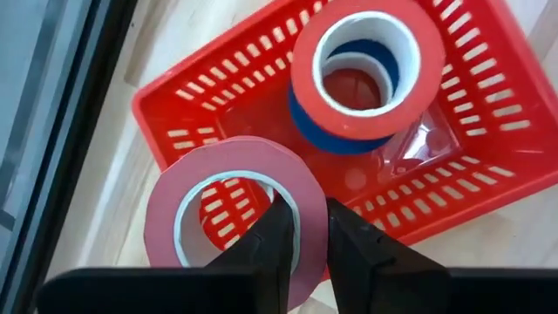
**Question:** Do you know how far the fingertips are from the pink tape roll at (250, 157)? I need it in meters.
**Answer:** ~0.033 m

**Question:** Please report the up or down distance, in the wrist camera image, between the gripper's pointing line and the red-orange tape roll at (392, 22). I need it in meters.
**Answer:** up: 0.069 m

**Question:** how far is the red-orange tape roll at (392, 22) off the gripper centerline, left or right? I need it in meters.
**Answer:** right: 0.036 m

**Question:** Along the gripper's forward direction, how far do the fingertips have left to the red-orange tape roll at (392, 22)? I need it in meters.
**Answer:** ~0.033 m

